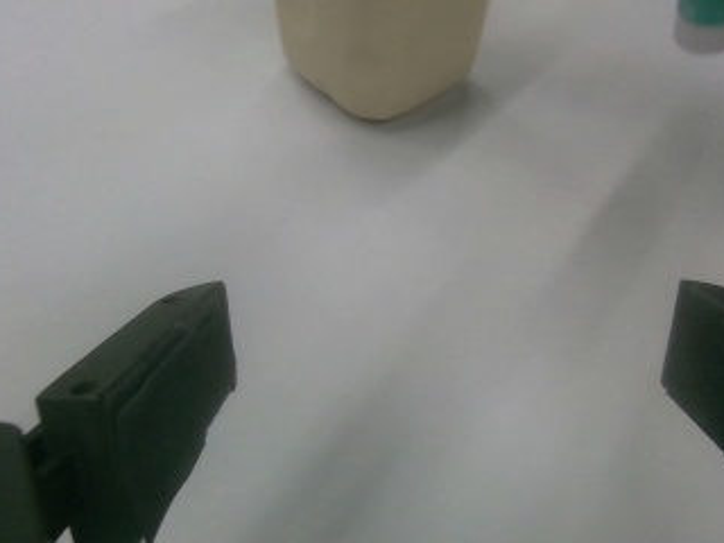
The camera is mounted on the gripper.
Please compute the straight-line distance between the cup @ (381, 53) and the surface at (399, 175). (in cm)
=> ~5.1 cm
From the camera's point of view, is the cup @ (381, 53) more than 9 cm away? Return a boolean.
=> true
How far does the surface at (541, 145) lie from the point of view of this shot (cm)?
=> ~23.6 cm
Which is closer: the surface at (523, 161), the surface at (132, 256)?
=> the surface at (132, 256)
